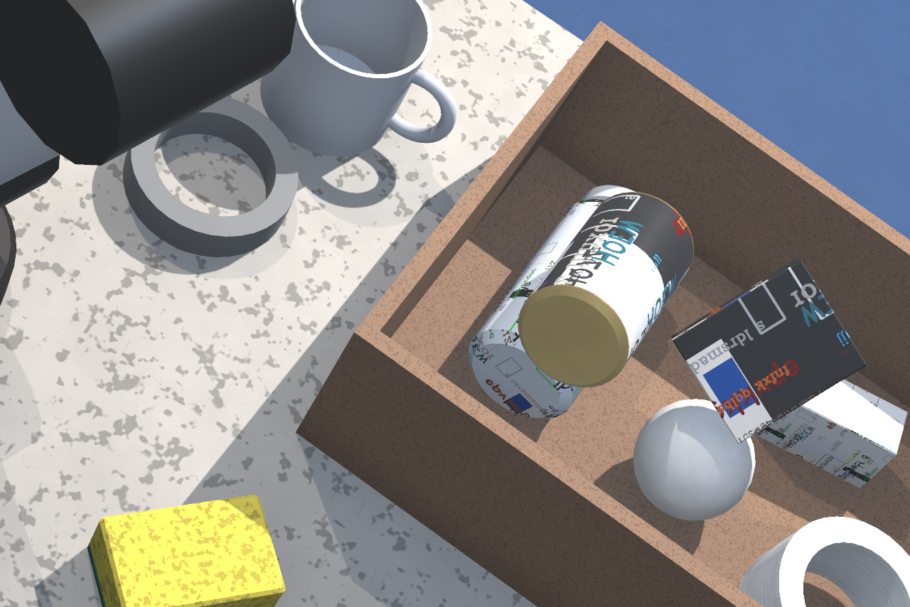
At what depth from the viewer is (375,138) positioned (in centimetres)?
143.7

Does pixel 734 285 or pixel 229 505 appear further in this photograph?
pixel 734 285

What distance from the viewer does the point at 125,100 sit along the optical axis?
93.6 centimetres

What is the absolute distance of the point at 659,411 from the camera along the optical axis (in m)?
1.352

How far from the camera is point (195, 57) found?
0.957m

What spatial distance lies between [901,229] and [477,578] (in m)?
1.306

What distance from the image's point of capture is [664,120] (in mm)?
1416

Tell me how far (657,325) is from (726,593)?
0.270 m

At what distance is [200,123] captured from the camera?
1.395 meters

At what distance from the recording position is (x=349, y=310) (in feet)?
4.512

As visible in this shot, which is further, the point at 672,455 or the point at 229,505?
the point at 672,455

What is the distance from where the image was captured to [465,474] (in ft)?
4.133

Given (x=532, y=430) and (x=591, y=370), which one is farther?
(x=532, y=430)

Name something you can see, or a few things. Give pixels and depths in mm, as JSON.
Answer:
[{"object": "can", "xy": [606, 290], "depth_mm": 1240}]

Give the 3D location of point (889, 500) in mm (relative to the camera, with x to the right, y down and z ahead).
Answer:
(278, 126, 1434)

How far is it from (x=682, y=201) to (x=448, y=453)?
293 millimetres

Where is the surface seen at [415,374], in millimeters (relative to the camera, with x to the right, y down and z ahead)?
(-21, 39, 1222)

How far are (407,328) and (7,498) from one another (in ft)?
0.903
